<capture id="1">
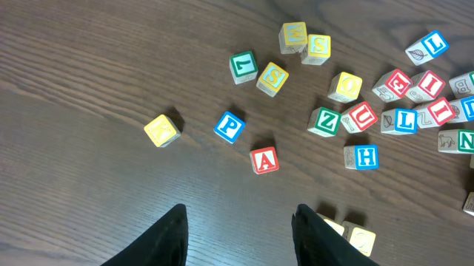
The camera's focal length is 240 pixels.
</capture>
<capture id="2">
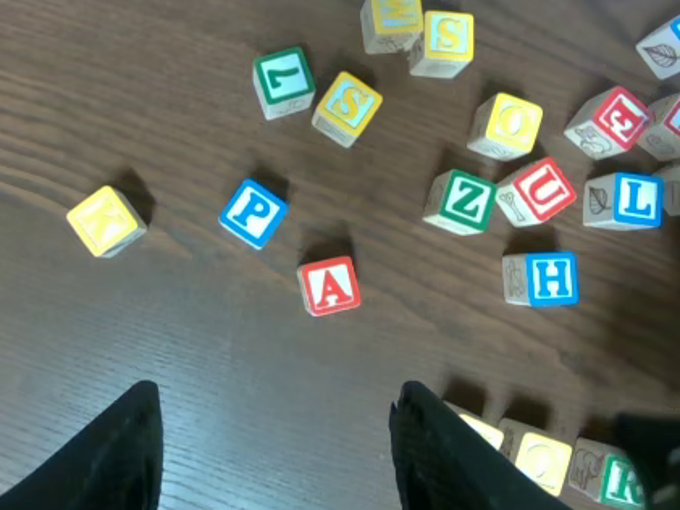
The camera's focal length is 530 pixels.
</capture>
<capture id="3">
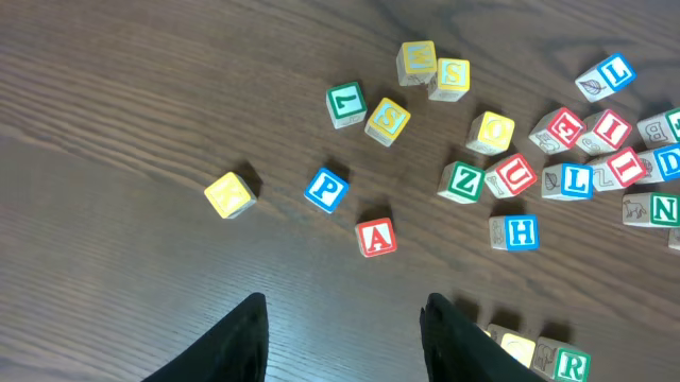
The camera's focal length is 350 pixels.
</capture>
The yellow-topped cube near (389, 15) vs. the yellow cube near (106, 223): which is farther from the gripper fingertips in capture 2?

the yellow-topped cube

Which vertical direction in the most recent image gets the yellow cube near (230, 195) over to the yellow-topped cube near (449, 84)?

up

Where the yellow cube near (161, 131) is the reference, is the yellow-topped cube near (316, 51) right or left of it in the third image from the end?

right

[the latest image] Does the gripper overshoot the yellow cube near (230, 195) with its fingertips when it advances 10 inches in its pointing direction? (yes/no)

yes

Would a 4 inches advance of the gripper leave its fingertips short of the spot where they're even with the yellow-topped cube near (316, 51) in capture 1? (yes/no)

yes

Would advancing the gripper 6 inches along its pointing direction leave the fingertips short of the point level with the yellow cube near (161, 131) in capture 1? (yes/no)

yes

